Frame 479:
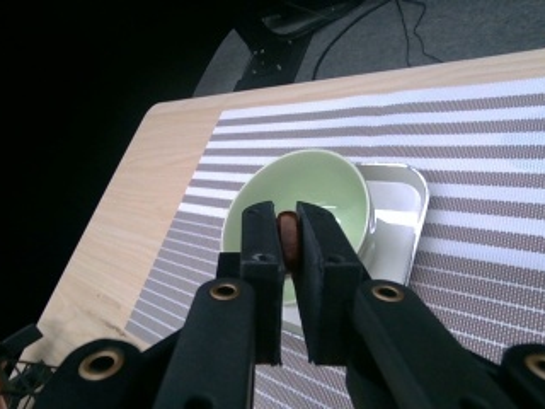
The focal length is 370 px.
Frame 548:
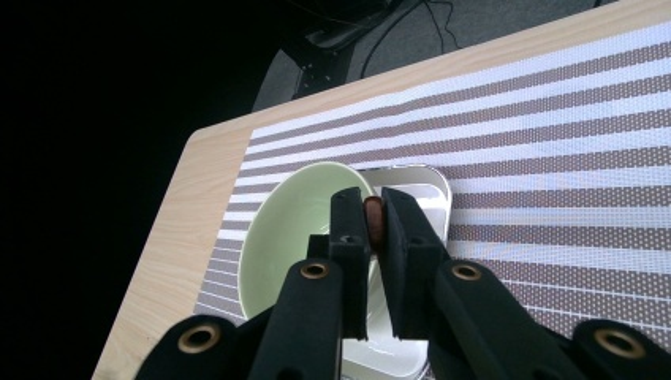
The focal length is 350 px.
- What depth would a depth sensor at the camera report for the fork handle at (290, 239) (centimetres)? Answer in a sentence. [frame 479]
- Its depth is about 10.2 centimeters.
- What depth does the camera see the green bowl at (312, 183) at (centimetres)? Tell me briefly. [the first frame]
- About 31.1 centimeters from the camera.
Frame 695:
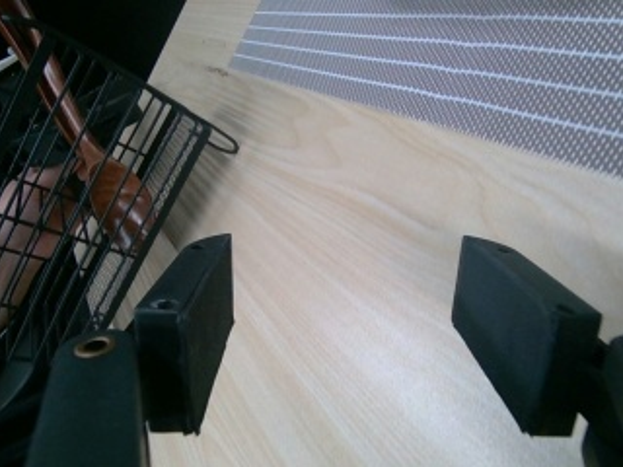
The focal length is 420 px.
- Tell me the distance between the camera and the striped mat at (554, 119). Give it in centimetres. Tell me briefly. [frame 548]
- 22.1 centimeters or so.
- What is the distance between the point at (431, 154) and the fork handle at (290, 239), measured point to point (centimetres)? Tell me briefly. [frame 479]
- Estimated: 24.8 centimeters.
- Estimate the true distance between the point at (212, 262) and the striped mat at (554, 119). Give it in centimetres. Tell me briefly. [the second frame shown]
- About 36.5 centimeters apart.
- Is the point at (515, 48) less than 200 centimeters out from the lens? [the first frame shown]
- yes
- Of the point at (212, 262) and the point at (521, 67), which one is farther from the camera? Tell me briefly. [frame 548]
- The point at (212, 262).
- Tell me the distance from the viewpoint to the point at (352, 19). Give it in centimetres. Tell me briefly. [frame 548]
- Approximately 159.3 centimeters.
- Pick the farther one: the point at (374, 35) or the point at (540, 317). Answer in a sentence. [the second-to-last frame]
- That would be the point at (374, 35).
